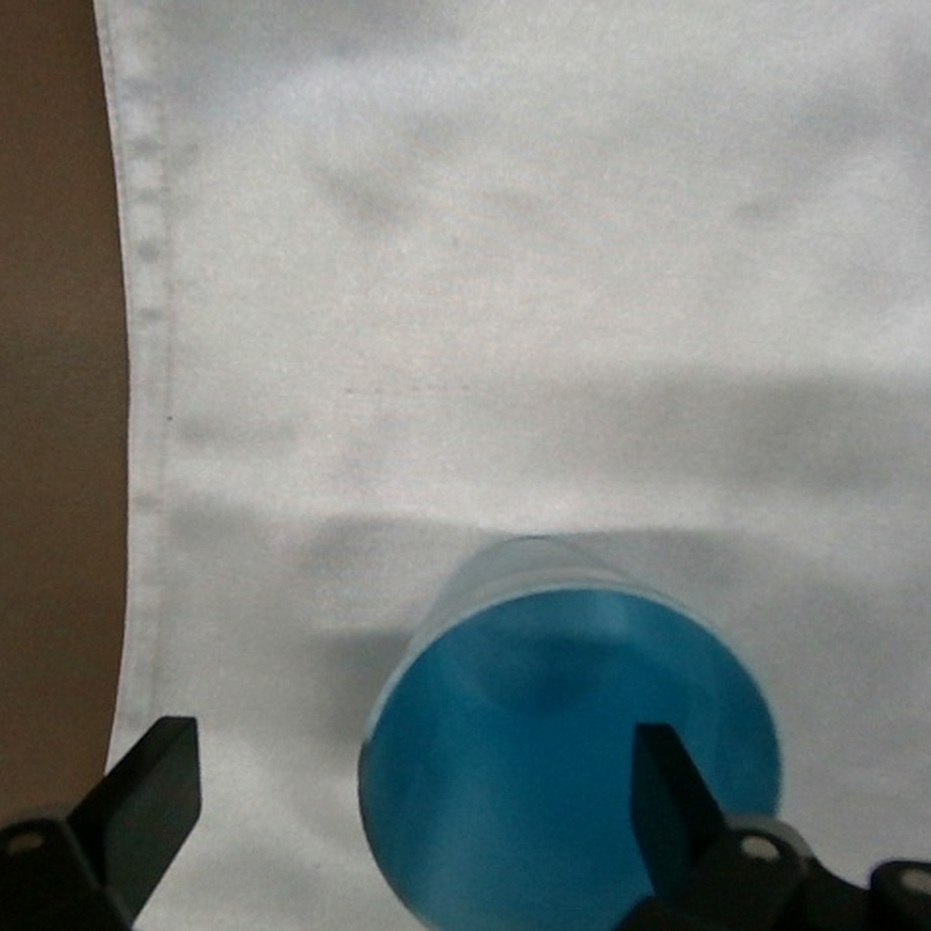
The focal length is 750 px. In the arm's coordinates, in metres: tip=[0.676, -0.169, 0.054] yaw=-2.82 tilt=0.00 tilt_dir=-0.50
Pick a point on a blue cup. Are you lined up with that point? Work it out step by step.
Blue cup: at (493, 765)
Spot straight below the gripper: (423, 709)
Offset right in the picture ≈ 0.017 m
Offset up in the picture ≈ -0.014 m
Picture right, in the arm's axes = (cos(yaw), sin(yaw)) = (cos(-2.82), sin(-2.82)) = (-0.949, -0.316)
Picture up, in the arm's axes = (-sin(yaw), cos(yaw)) = (0.316, -0.949)
Move = offset right × picture right + offset up × picture up = 0.017 × (-0.949, -0.316) + (-0.014) × (0.316, -0.949) = (-0.021, 0.008) m
Goal = tip + move = (0.676, -0.169) + (-0.021, 0.008) = (0.655, -0.161) m
Distance to move = √((-0.021)² + 0.008²) = 0.022 m
Lined up (within 0.02 m)? 0.022 ≥ 0.02, so no
